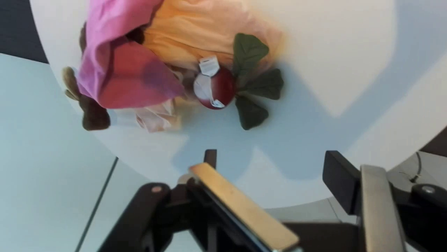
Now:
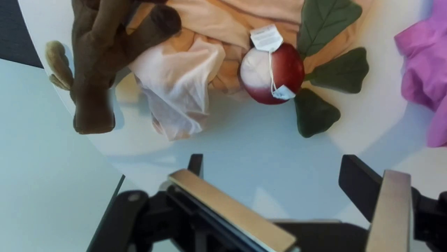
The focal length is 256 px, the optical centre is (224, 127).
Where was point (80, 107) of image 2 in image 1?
[86, 112]
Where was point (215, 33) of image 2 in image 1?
[176, 63]
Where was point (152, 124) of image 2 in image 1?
[137, 121]
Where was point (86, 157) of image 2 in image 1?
[84, 145]
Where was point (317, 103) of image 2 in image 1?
[251, 106]
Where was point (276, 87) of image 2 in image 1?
[214, 100]
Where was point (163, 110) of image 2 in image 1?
[144, 112]
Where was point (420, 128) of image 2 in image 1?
[327, 122]
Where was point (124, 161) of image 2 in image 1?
[118, 147]
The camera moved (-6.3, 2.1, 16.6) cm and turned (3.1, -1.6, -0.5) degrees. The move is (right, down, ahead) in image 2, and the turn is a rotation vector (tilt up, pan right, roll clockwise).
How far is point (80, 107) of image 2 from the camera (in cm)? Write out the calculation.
In image 1: (86, 112)
Lens distortion: small
With the camera's turn undone = (86, 112) rotated by (-3.1, 1.6, 0.5) degrees = (95, 125)
Disparity in y = 125 - 107 = 18 px
Pixels from centre = 125 - 127 = -2 px
Depth = (focal length * move down - pixels from centre * move ahead) / disparity = (256 * 2.1 - (-2) * 16.6) / 18 = (537.6 - (-33.2)) / 18 = 570.8 / 18 = 31.7 cm
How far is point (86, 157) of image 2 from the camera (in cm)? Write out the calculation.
In image 1: (84, 145)
Lens distortion: small
With the camera's turn undone = (84, 145) rotated by (-3.1, 1.6, 0.5) degrees = (92, 157)
Disparity in x = 92 - 86 = 6 px, too small to triangulate
Estimated depth ~ 88.3 cm
